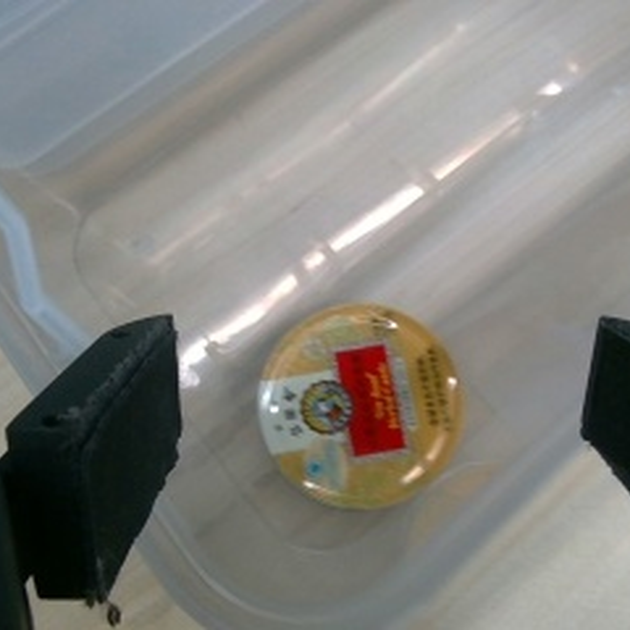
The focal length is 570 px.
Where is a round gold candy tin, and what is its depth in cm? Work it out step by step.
Location: (363, 421)
Endpoints: (362, 305), (362, 507)
Size in pixels = 507 - 305 = 202 px
True size ≈ 6.9 cm
Distance from the camera = focal length · true size / size in pixels = 570 · 6.9 / 202 = 19.5 cm
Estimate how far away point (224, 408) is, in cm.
22.2
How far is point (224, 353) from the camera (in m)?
0.228
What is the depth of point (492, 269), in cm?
23.4
